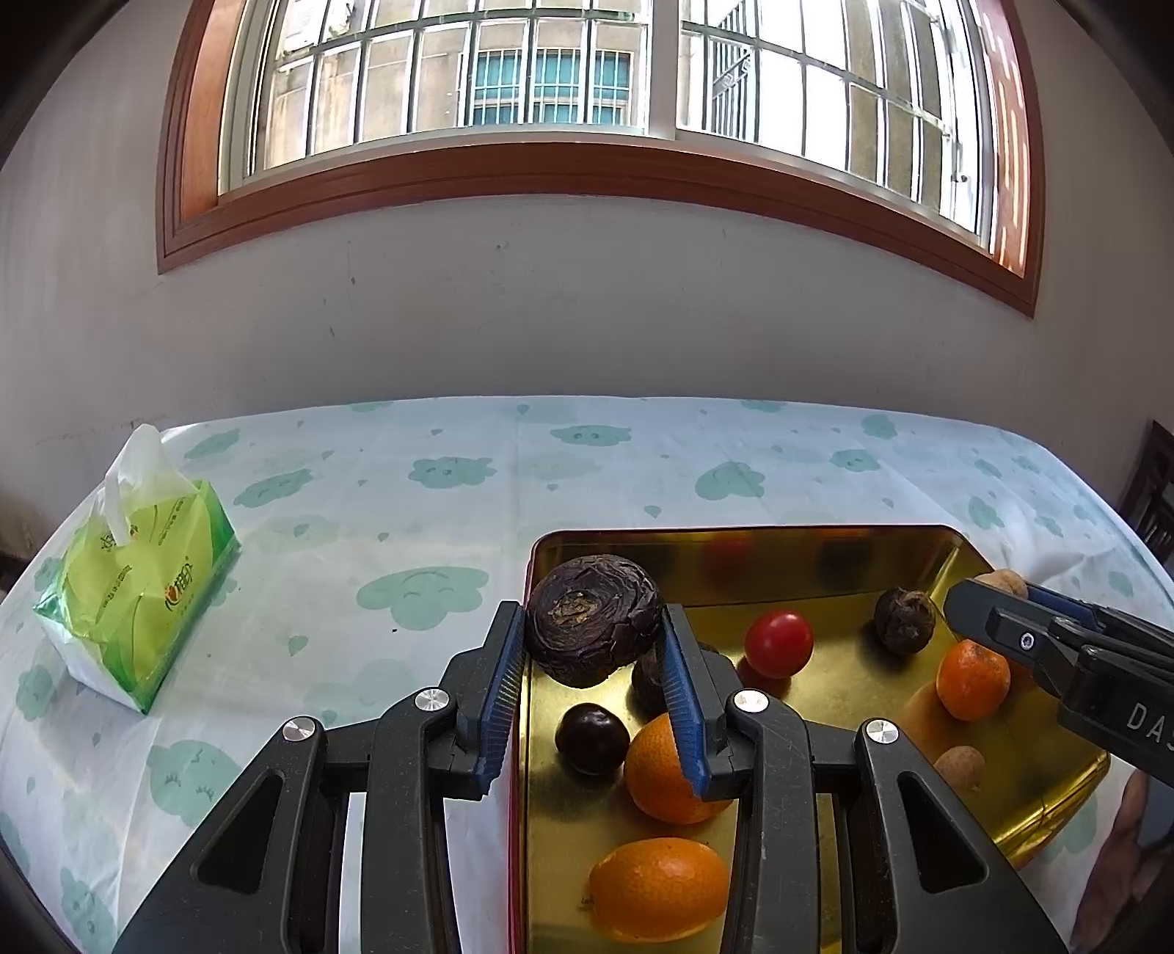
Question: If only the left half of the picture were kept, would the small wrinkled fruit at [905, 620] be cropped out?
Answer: yes

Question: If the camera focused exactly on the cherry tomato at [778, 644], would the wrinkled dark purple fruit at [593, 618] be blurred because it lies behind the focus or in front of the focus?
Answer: in front of the focus

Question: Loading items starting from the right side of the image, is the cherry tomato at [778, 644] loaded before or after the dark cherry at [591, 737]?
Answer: before

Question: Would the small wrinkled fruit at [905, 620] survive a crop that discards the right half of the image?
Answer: no

